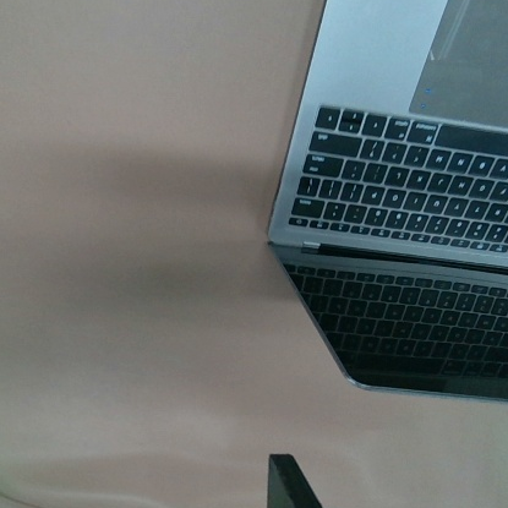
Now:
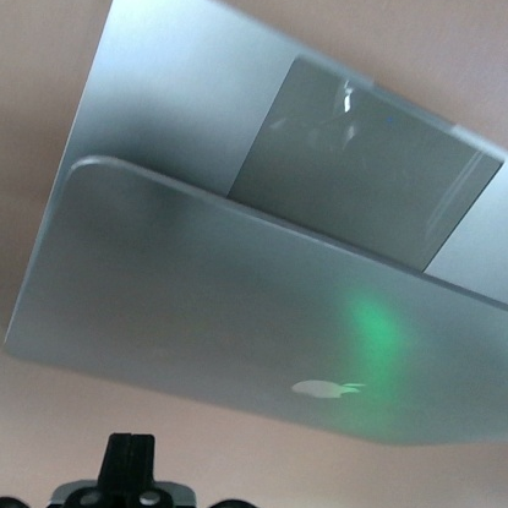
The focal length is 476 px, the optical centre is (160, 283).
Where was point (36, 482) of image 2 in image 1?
[286, 348]
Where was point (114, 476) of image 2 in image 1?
on the gripper
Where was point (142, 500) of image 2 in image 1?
on the gripper
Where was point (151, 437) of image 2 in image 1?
on the gripper
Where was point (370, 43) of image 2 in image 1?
out of view
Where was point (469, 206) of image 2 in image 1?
out of view
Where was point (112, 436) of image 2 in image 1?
on the gripper
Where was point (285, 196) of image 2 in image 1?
[461, 77]
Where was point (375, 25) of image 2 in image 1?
out of view
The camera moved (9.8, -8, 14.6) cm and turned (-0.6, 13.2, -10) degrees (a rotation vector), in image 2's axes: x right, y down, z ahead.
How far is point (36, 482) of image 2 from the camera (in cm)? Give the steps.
Same point in image 1: (286, 348)
Lens distortion: small
Without the rotation = (286, 348) rotated by (0.6, -13.2, 10) degrees = (162, 352)
Disparity in y = 352 - 482 = -130 px
Pixels from centre = 352 - 283 = 69 px
Depth = (focal length * move down - pixels from centre * move ahead) / disparity = (476 * (-8) - 69 * 14.6) / (-130) = (-3808 - 1007.4) / (-130) = -4815.4 / (-130) = 37.0 cm
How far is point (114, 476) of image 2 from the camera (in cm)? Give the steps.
Same point in image 1: it moves with the camera, so can't triangulate
Depth by eye: about 13.1 cm
